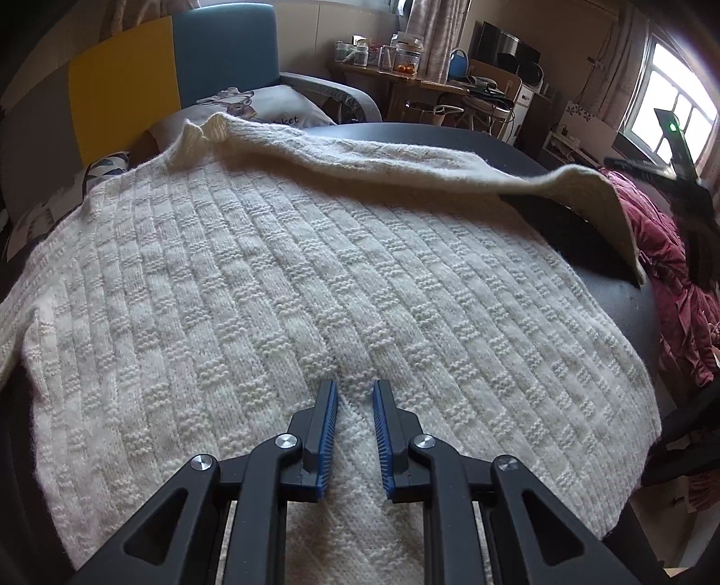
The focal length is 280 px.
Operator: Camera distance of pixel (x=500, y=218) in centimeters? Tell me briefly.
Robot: About 24.0 centimeters.
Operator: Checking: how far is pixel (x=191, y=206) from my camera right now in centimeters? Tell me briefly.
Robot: Depth: 19.0 centimeters.
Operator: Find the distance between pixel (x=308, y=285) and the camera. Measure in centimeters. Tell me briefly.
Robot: Roughly 15.5 centimeters from the viewpoint.
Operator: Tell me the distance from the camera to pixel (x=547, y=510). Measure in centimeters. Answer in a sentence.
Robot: The depth is 4.3 centimeters.
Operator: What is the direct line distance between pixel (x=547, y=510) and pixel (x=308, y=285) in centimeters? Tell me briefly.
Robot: About 15.0 centimeters, straight-line.
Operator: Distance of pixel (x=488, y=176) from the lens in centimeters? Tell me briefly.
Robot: 23.9 centimeters, roughly.
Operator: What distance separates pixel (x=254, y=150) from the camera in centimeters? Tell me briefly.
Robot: Estimated at 23.7 centimeters.
